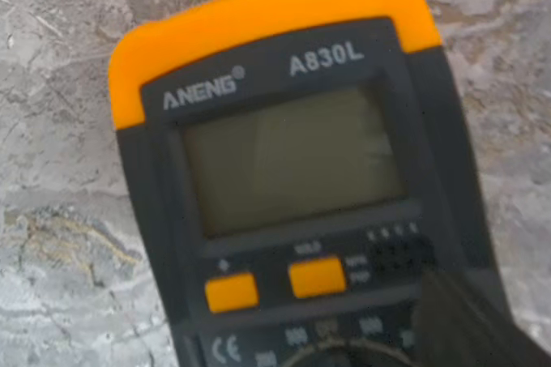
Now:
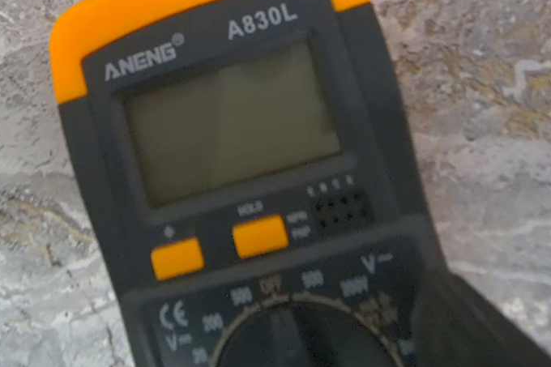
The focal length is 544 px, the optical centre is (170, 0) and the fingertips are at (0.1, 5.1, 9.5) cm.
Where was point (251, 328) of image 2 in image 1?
out of view
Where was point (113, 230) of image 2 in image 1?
[167, 260]
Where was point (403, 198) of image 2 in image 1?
[469, 249]
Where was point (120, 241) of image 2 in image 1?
[174, 271]
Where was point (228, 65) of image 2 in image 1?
[290, 101]
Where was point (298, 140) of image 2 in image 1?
[360, 182]
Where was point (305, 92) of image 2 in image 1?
[368, 134]
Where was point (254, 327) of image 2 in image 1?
out of view
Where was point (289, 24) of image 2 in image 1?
[355, 63]
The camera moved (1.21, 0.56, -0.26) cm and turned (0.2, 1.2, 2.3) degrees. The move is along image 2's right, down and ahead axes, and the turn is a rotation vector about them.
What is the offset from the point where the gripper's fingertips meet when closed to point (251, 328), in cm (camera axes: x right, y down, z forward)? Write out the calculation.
Same point in image 1: out of view, so can't triangulate
Depth ≈ 10.6 cm
Right of the camera ≈ 1.6 cm
Down from the camera ≈ 6.0 cm
Offset = (right, down, depth) - fingertips = (1.6, 6.0, 10.6) - (0.1, 5.1, 9.5) = (1.5, 0.9, 1.1) cm
Between the fingers? maybe
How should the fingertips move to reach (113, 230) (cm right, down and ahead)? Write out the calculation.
Same point in image 1: (167, 260)
Lens distortion: small
With the camera's turn undone = (167, 260) rotated by (-0.2, -1.2, -2.3) degrees = (166, 263)
Parallax in x = 166 - 113 = 53 px
Pixels from centre = 166 - 170 = -4 px
Depth = (focal length · move right - pixels from centre · move ahead) / parallax = (544 · 1.21 - (-4) · (-0.26)) / 53 = (658.24 - 1.04) / 53 = 657.2 / 53 = 12.4 cm
Right of the camera ≈ -1.3 cm
Down from the camera ≈ 4.9 cm
Offset = (right, down, depth) - fingertips = (-1.3, 4.9, 12.4) - (0.1, 5.1, 9.5) = (-1.4, -0.2, 2.9) cm
Between the fingers? no
